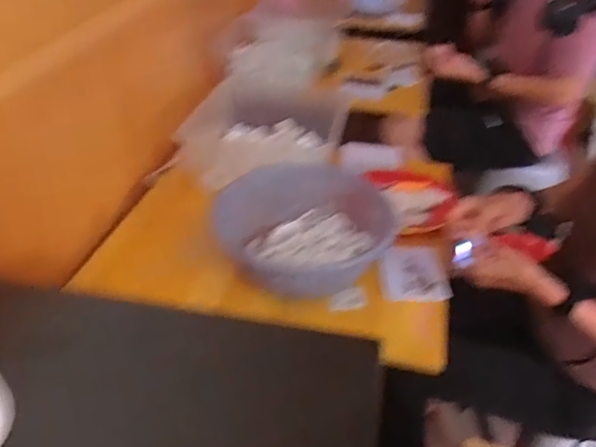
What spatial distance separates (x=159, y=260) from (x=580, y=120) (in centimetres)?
133.2

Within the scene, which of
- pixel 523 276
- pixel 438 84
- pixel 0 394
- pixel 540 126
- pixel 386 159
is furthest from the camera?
pixel 438 84

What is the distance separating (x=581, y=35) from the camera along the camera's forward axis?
1228mm

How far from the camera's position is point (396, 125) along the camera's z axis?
5.004ft

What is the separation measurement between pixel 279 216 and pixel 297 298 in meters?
0.173

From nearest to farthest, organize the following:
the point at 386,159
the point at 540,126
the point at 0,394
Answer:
the point at 0,394
the point at 386,159
the point at 540,126

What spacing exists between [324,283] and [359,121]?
891 mm

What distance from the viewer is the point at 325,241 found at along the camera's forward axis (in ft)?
3.151

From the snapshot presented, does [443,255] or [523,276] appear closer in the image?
[523,276]

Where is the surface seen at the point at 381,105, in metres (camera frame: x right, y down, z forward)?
(0.228, -0.323, 1.487)

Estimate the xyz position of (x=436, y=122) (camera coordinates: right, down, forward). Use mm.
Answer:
(450, -326, 1761)

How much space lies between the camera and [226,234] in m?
0.926

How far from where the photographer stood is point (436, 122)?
5.790 feet

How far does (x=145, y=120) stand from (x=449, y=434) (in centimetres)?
98.5

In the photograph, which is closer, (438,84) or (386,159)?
(386,159)

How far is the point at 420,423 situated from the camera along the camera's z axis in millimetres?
1058

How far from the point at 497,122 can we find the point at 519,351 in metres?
0.774

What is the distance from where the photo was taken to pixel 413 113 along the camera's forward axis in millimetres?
1539

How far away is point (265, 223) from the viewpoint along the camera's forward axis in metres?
0.959

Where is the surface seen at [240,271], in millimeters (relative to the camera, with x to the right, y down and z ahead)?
(-95, 79, 899)

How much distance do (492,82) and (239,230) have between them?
95.0 centimetres

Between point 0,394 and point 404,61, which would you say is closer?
point 0,394

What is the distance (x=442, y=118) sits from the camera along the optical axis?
1735 mm
